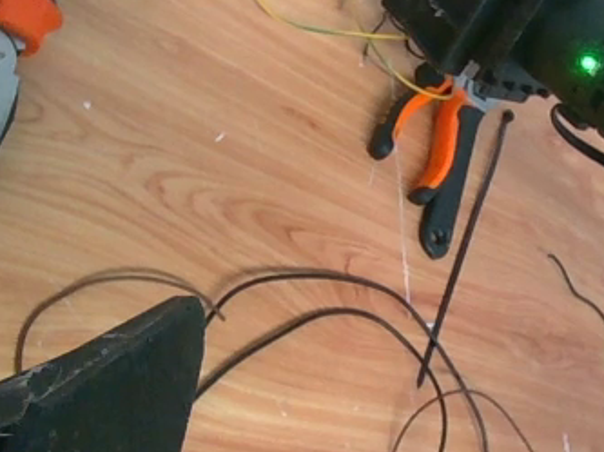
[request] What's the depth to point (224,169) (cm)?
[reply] 34.7
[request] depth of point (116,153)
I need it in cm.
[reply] 31.4
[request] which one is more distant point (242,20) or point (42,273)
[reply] point (242,20)
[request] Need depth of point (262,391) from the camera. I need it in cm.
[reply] 32.7
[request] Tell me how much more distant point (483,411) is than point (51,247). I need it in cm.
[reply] 13.9
